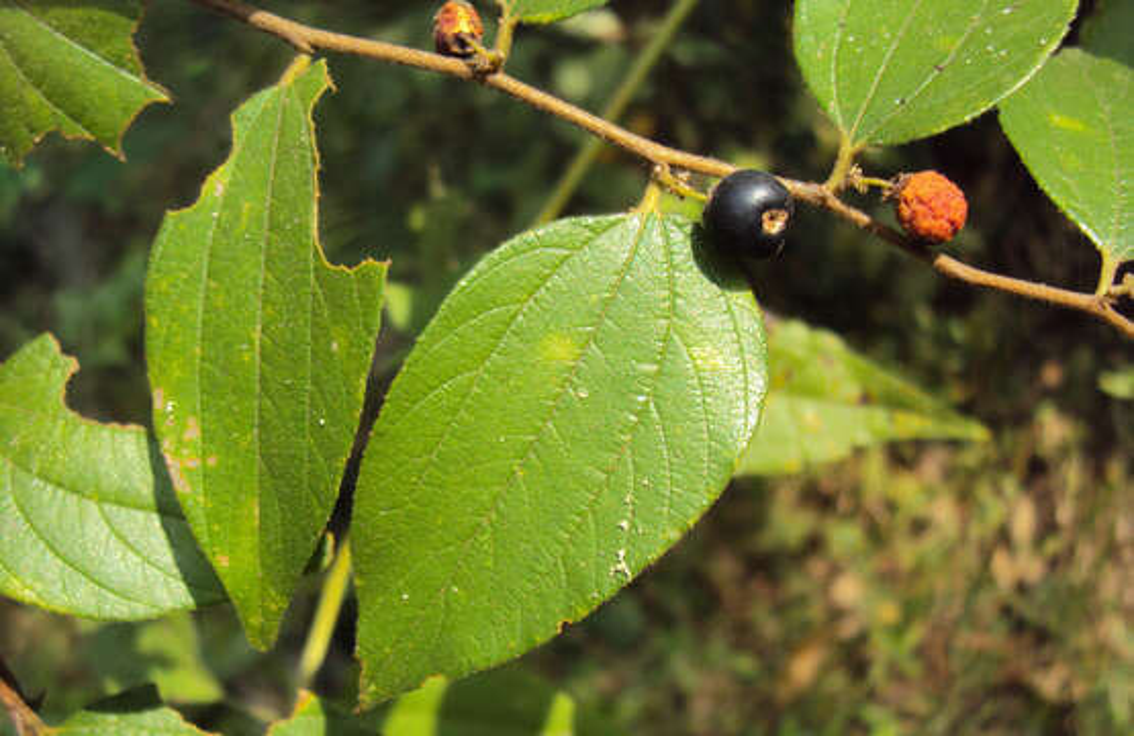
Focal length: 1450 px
[request] Could you work out the distance between the ripe black fruit seen at (748, 213) and the green leaf seen at (260, 352), in cm?
[reply] 4.4 centimetres
[request] Jaw opening for the green leaf seen at (260, 352), in cm?
[reply] 1.9 centimetres
[request] What size is the green leaf seen at (260, 352) along its longest edge, in cm?
[reply] 4.8 centimetres
